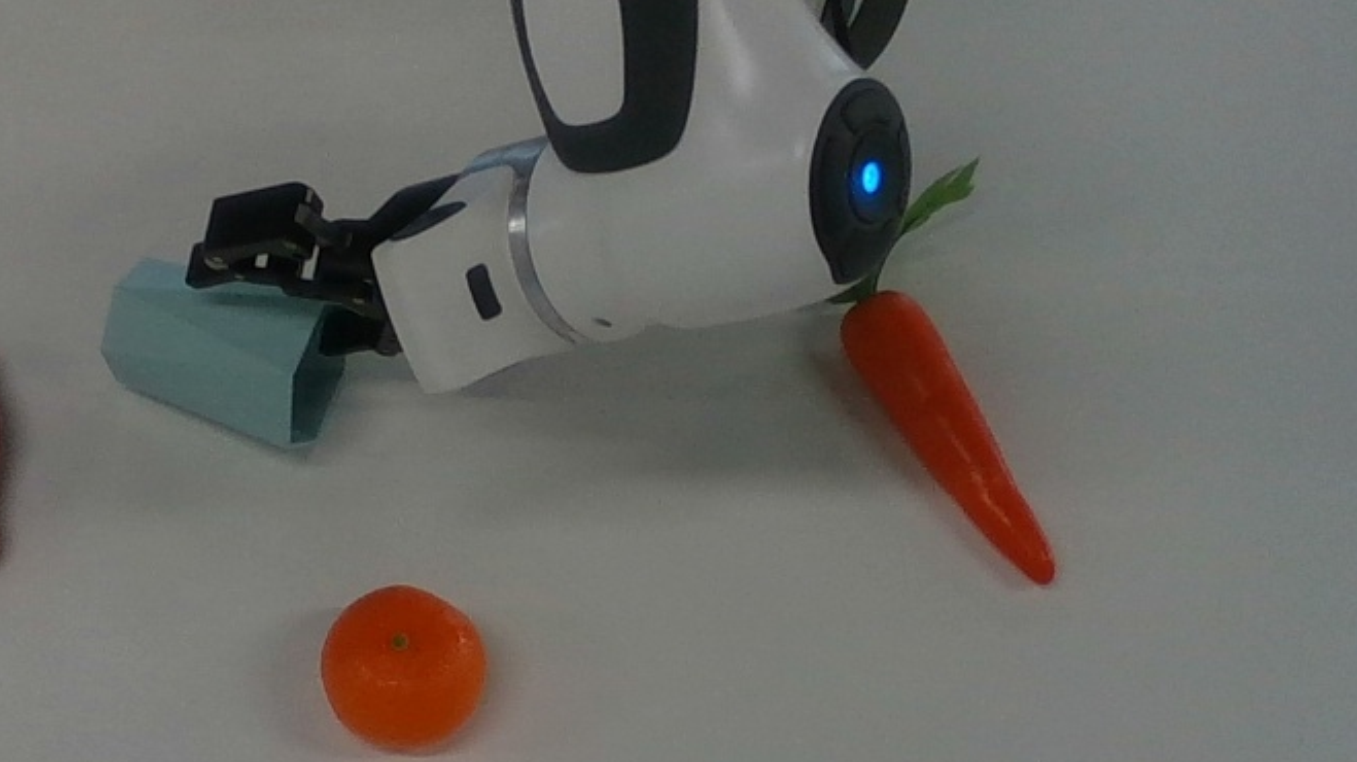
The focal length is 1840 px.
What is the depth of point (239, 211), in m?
0.82
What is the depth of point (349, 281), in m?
0.83
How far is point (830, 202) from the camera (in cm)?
64.4
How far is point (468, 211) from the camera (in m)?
0.72
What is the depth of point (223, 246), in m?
0.81
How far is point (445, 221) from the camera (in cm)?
71.6
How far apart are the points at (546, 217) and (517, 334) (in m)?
0.05
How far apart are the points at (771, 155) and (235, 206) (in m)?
0.28
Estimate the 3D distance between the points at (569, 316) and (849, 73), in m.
0.14
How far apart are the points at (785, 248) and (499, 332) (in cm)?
12.9
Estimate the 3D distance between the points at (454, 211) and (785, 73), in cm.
14.3
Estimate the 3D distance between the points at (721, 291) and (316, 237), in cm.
20.9
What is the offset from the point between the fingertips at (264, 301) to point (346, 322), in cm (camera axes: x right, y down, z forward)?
4.0, 0.8, 1.5
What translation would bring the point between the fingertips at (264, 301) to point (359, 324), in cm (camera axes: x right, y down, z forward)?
4.6, 1.0, 0.7
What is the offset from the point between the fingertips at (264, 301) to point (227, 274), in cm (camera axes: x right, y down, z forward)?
-1.1, -0.5, -5.5
